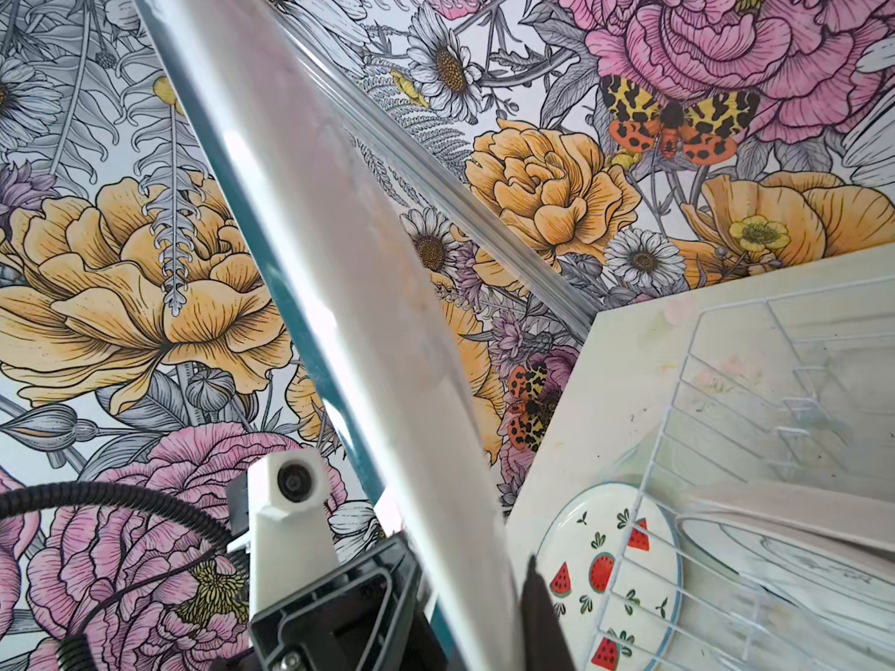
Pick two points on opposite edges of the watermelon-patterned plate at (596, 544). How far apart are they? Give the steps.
Physical span ≈ 19.4 cm
Opposite edges: (583, 492), (652, 668)
Span in pixels = √((652 − 583)² + (668 − 492)²) = 189 px
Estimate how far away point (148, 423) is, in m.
0.514
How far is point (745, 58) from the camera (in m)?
0.380
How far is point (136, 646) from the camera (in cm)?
49.7
